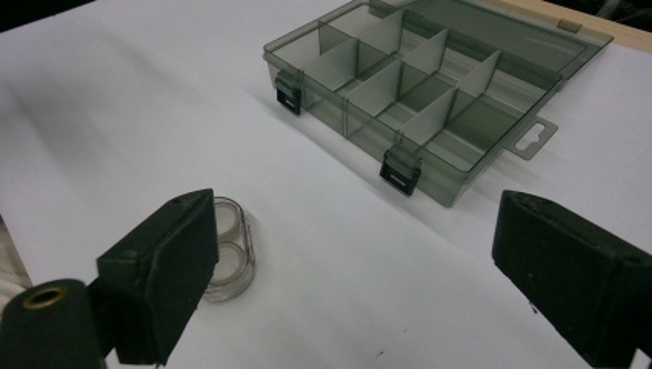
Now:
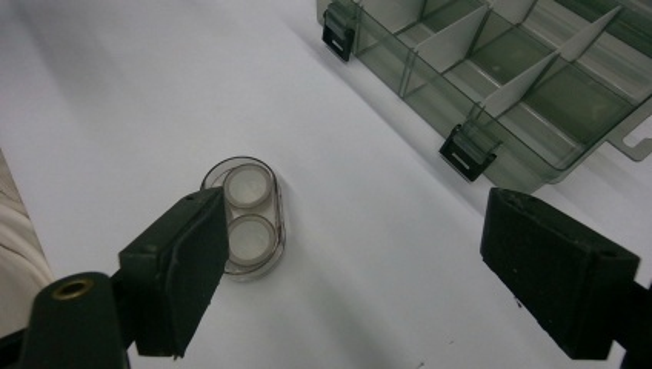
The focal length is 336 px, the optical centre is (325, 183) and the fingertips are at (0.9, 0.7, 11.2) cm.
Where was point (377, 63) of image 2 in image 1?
[325, 114]
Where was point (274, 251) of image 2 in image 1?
[243, 269]
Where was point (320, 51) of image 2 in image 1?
[277, 110]
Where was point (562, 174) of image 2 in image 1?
[470, 175]
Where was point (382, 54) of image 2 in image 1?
[326, 106]
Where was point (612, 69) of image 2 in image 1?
[514, 96]
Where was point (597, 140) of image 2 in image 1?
[493, 146]
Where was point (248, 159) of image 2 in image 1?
[219, 198]
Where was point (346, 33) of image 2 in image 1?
[294, 92]
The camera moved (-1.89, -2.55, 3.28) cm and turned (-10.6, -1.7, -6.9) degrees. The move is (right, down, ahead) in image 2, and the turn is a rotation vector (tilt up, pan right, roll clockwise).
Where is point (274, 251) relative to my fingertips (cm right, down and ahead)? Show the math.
In image 1: (243, 269)
Lens distortion: small
With the camera's turn undone = (243, 269) rotated by (10.6, 1.7, 6.9) degrees = (250, 195)
Disparity in y = 195 - 251 = -56 px
Pixels from centre = 195 - 183 = 12 px
Depth = (focal length * move down - pixels from centre * move ahead) / disparity = (336 * (-2.55) - 12 * 3.28) / (-56) = (-856.8 - 39.36) / (-56) = -896.16 / (-56) = 16.0 cm
Right of the camera = (x - centre x) * depth / focal length = (274 - 325) * 16.0 / 336 = -2.4 cm
Down from the camera = (y - centre y) * depth / focal length = (251 - 183) * 16.0 / 336 = 3.2 cm
Offset = (right, down, depth) - fingertips = (-2.4, 3.2, 16.0) - (0.9, 0.7, 11.2) = (-3.3, 2.5, 4.8) cm
Is that point where the fingertips would close? no
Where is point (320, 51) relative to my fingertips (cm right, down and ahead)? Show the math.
In image 1: (277, 110)
Lens distortion: small
With the camera's turn undone = (277, 110) rotated by (10.6, 1.7, 6.9) degrees = (298, 37)
Disparity in x = 298 - 320 = -22 px
Pixels from centre = 298 - 325 = -27 px
Depth = (focal length * move right - pixels from centre * move ahead) / disparity = (336 * (-1.89) - (-27) * 3.28) / (-22) = (-635.04 - (-88.56)) / (-22) = -546.48 / (-22) = 24.8 cm
Right of the camera = (x - centre x) * depth / focal length = (320 - 325) * 24.8 / 336 = -0.4 cm
Down from the camera = (y - centre y) * depth / focal length = (51 - 183) * 24.8 / 336 = -9.7 cm
Offset = (right, down, depth) - fingertips = (-0.4, -9.7, 24.8) - (0.9, 0.7, 11.2) = (-1.3, -10.4, 13.6) cm
Is that point where the fingertips would close? no
